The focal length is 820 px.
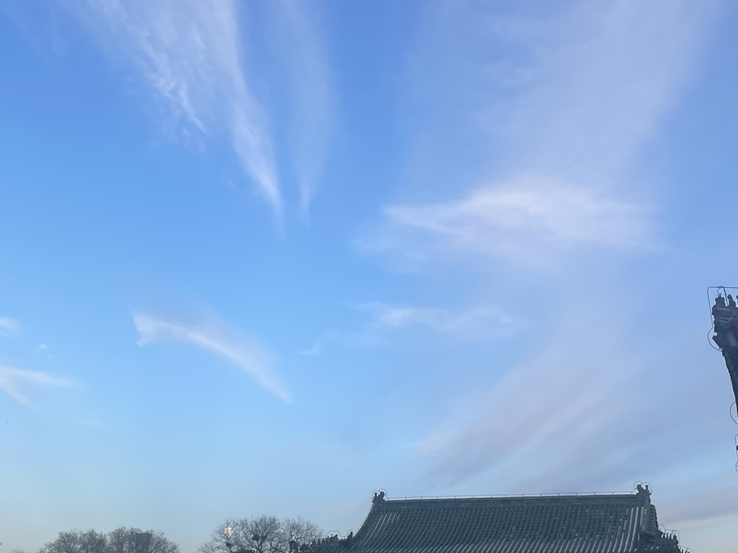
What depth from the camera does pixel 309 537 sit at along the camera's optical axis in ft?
193

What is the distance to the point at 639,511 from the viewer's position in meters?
32.2

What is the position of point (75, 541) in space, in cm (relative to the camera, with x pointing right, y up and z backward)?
(-2393, -2160, -7122)

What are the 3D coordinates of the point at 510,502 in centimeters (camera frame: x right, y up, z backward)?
(605, -952, -3513)

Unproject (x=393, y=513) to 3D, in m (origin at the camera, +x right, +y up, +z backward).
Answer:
(1.17, -10.39, -37.04)

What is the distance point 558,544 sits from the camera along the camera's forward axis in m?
30.8

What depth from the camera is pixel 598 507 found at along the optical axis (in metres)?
33.2

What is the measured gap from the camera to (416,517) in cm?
3618

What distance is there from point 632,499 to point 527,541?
5.00 metres

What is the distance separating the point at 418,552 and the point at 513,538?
3.69 m

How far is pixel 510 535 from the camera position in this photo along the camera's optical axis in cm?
3249

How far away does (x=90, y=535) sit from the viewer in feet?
234

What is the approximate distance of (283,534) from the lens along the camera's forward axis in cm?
5800

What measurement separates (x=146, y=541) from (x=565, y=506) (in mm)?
48392

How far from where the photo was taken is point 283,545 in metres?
55.4

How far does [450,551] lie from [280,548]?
25690 millimetres
